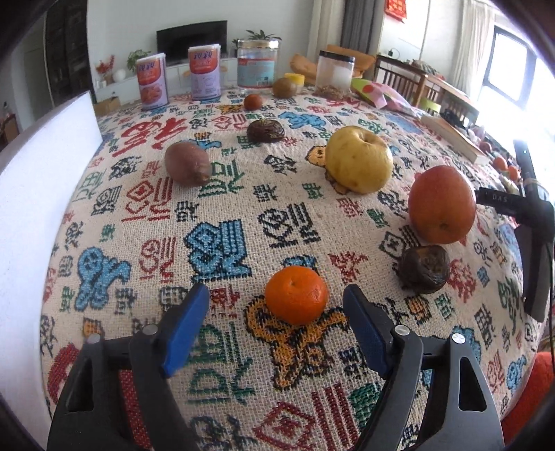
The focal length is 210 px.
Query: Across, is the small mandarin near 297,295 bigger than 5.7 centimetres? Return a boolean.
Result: False
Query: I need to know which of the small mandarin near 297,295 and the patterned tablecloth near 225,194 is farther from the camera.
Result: My answer is the patterned tablecloth.
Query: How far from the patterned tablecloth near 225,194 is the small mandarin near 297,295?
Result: About 113 millimetres apart.
